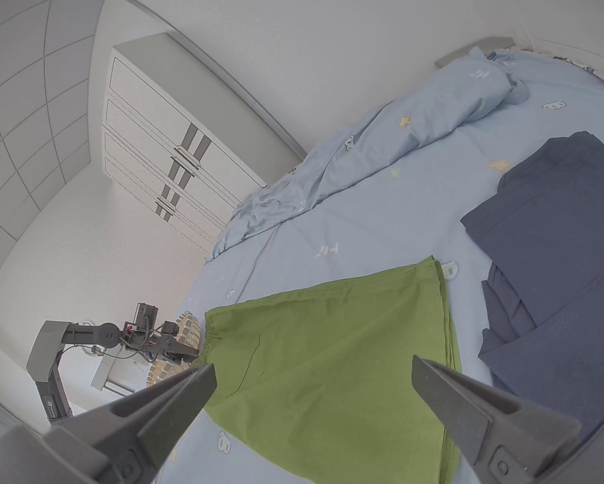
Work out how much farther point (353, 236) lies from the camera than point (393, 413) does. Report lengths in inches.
9.9
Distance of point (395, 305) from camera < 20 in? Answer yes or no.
yes
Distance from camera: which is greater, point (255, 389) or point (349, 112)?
point (349, 112)
